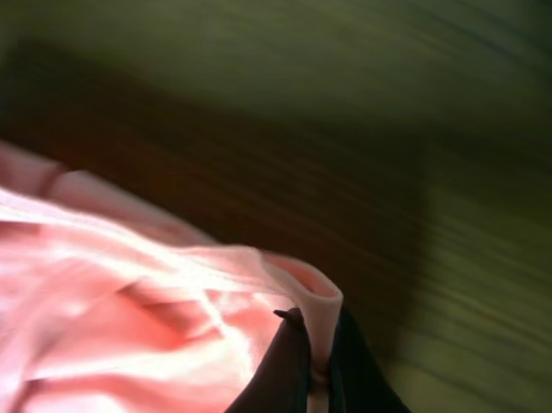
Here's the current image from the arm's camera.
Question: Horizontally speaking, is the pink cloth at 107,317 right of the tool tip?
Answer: no

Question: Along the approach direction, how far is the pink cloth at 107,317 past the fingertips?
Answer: 4.9 cm

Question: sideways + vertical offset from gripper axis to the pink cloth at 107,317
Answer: 8.7 cm to the left, 3.9 cm down

